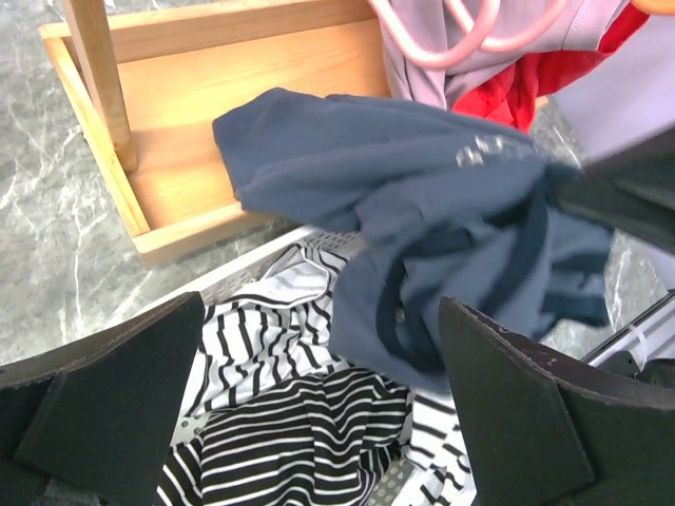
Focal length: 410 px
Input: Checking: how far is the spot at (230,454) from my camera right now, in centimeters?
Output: 26.9
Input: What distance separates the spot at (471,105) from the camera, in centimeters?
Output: 42.4
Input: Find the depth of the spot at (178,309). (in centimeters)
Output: 12.7
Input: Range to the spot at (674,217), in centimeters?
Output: 21.8
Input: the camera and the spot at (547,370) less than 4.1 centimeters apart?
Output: No
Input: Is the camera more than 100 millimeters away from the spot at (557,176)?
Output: Yes
